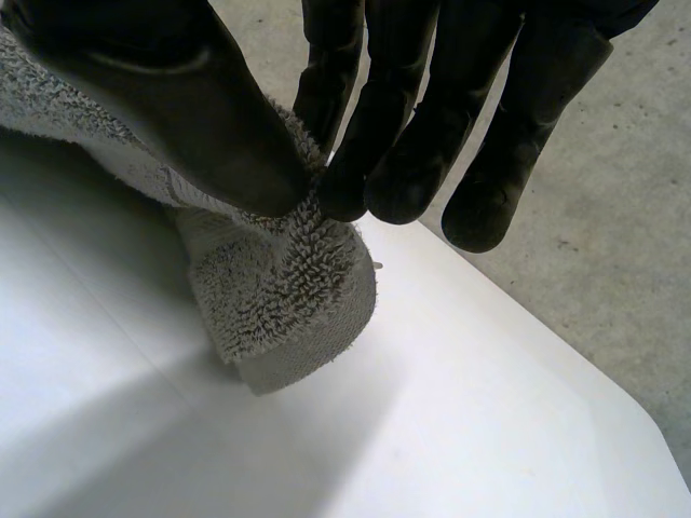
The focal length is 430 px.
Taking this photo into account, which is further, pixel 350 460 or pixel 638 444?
pixel 638 444

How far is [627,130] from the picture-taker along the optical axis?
1.788ft

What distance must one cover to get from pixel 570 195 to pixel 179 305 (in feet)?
1.818

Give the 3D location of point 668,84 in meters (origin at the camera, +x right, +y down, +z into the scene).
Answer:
(0.403, -0.211, 0.520)

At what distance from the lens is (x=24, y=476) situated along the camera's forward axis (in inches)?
4.92

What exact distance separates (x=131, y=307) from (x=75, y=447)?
0.072 metres

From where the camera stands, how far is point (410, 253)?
520 millimetres

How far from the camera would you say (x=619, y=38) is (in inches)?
21.00

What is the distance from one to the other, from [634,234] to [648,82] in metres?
0.192

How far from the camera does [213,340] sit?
0.212m

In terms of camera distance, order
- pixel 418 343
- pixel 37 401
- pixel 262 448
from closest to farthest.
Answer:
pixel 37 401, pixel 262 448, pixel 418 343

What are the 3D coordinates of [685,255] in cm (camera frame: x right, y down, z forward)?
(44.1, 0.0, 54.1)

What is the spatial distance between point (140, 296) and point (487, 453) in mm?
227

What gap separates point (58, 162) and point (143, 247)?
82mm

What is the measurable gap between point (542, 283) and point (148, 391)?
0.582m

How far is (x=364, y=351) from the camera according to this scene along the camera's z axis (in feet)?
0.926

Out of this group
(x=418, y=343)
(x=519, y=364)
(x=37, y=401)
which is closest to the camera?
(x=37, y=401)

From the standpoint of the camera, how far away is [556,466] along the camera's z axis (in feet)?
1.000

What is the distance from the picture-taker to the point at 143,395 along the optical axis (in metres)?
0.167

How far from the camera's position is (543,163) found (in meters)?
0.592

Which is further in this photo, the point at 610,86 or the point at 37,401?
the point at 610,86

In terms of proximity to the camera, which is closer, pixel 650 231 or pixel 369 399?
pixel 369 399

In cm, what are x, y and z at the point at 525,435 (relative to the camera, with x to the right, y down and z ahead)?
(13.7, 13.4, 31.5)
